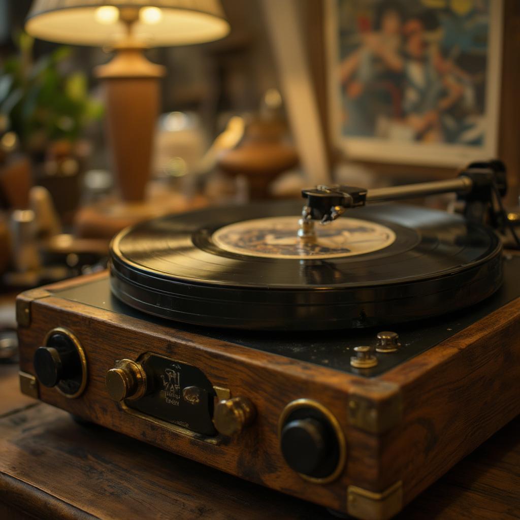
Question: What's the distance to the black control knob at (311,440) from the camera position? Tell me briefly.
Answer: Close to 649 mm.

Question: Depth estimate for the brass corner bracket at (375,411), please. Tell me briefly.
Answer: The depth is 635 mm.

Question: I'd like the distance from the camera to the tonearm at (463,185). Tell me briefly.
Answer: I'd estimate 880 mm.

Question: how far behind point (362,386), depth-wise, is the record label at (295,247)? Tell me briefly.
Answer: Around 174 mm, I think.

